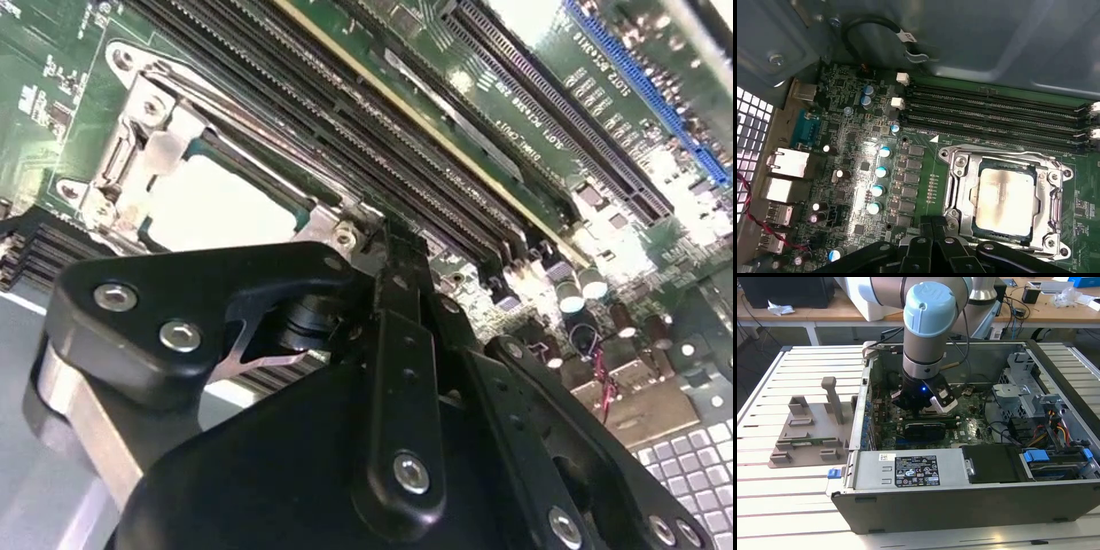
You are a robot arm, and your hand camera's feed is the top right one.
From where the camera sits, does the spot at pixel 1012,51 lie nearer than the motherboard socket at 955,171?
Yep

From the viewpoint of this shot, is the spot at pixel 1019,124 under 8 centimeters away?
Nope

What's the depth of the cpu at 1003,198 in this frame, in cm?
16.3 centimeters

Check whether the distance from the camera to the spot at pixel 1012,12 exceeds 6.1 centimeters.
Yep

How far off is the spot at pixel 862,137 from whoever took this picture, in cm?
18.3 centimeters

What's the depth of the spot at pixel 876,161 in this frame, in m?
0.178 meters

